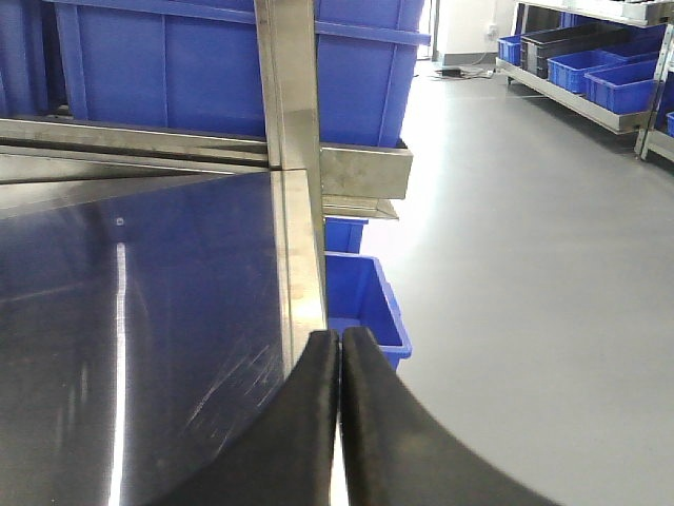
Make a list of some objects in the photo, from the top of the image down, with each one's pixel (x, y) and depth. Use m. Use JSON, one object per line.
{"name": "blue plastic bin", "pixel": [164, 63], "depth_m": 0.670}
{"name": "blue plastic bin", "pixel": [569, 72], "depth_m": 3.311}
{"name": "blue plastic bin", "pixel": [629, 89], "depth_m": 2.815}
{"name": "blue plastic bin", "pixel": [23, 91], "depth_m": 0.667}
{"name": "metal shelf rack", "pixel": [310, 180], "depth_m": 0.651}
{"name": "blue plastic bin", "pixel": [359, 293], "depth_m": 1.270}

